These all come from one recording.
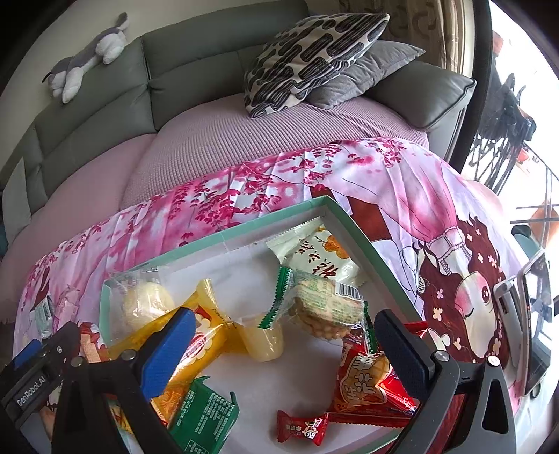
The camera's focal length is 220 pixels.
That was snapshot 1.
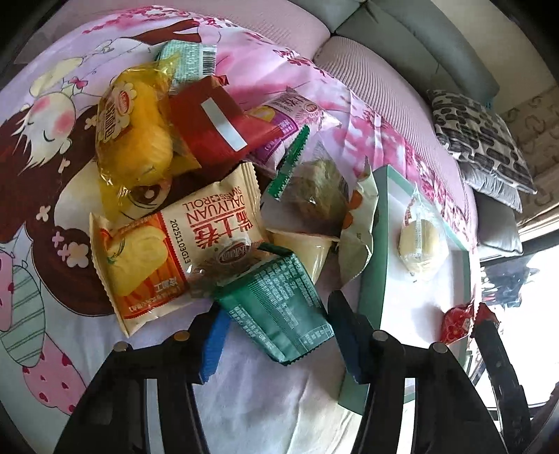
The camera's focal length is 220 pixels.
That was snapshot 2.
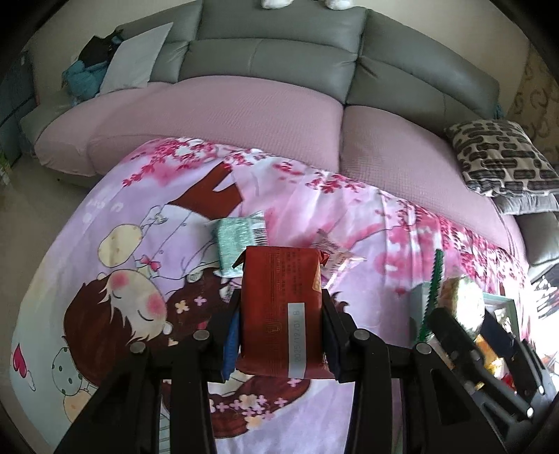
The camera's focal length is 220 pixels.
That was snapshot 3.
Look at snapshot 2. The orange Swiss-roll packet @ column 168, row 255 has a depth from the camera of 3.4 in.
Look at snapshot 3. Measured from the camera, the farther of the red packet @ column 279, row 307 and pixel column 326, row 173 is pixel column 326, row 173.
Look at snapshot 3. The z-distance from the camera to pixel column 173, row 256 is 8.5 in.
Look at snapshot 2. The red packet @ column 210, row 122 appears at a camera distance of 4.2 in.
